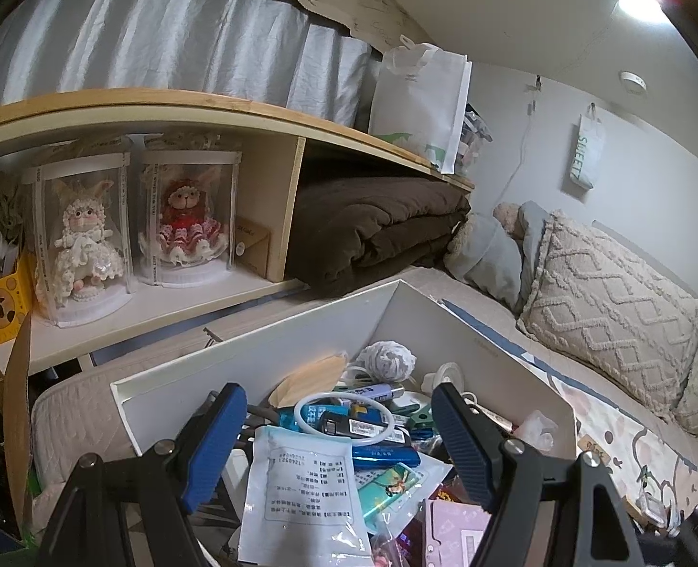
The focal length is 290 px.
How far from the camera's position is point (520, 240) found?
0.804m

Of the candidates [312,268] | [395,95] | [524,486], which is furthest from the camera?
[395,95]

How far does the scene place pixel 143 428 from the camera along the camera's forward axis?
0.403 ft

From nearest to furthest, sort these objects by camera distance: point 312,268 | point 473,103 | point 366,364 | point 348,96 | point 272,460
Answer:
point 272,460, point 366,364, point 312,268, point 348,96, point 473,103

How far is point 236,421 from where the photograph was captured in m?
0.093

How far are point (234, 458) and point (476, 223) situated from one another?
848 mm

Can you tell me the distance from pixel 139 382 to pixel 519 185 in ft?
4.451

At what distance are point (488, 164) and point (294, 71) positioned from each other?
905 millimetres

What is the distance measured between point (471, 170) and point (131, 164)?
1279 mm

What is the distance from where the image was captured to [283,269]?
0.489 m

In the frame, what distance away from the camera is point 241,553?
83 millimetres

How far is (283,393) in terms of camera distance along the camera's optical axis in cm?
22.6

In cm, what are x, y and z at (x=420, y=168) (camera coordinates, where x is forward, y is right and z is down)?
(72.5, 18.9, -30.7)

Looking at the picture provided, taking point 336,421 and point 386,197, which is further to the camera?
point 386,197

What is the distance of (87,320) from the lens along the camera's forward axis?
0.267 m

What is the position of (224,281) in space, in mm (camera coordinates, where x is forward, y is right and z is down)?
(457, -205, -7)

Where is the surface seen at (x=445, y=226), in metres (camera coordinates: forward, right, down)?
(0.802, 0.275, -0.167)

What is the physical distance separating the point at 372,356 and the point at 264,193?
0.311 metres

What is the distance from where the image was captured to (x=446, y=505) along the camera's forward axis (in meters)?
0.139

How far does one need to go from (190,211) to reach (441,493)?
0.517m

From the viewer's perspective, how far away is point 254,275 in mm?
496

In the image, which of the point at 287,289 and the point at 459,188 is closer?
the point at 287,289

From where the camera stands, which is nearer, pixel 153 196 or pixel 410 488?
pixel 410 488
